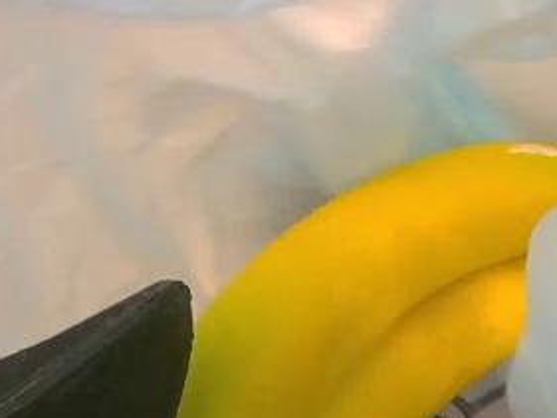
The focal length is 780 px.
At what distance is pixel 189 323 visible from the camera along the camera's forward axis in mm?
155

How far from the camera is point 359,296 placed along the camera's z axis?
5.89 inches

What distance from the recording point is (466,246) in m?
0.15

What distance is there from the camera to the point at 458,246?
154 mm

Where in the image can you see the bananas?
(395, 298)

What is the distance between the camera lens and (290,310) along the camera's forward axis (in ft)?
0.48

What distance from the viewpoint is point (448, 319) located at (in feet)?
0.51

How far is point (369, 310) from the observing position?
0.493 ft
